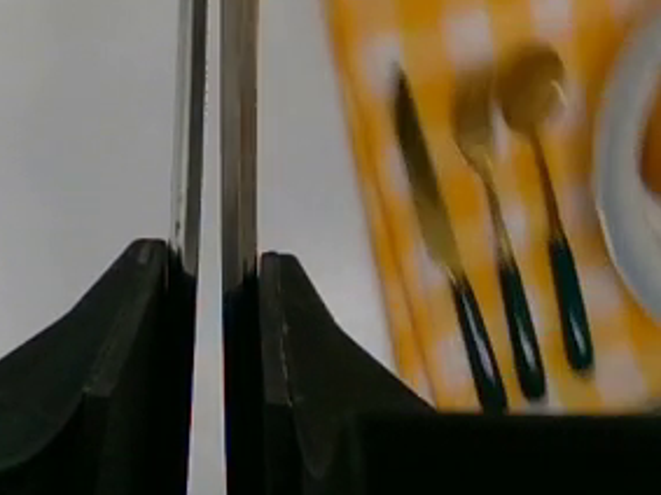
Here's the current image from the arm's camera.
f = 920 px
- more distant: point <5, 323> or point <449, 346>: Point <449, 346>
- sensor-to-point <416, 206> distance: 46 cm
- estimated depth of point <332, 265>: 45 cm
